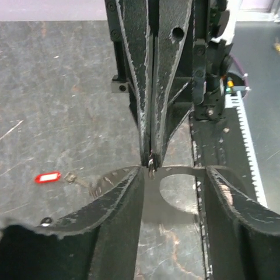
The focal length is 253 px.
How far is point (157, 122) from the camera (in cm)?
14.7
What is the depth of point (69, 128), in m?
0.55
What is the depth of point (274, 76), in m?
0.65
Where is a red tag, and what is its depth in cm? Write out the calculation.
Location: (48, 176)
Edge pixels: (34, 180), (60, 175)
Span in the image = √((60 − 34)² + (180 − 175)²) = 26 px
Physical span ≈ 5.1 cm
Depth = focal length × physical span ÷ span in the image = 253 × 5.1 ÷ 26 = 49.6 cm
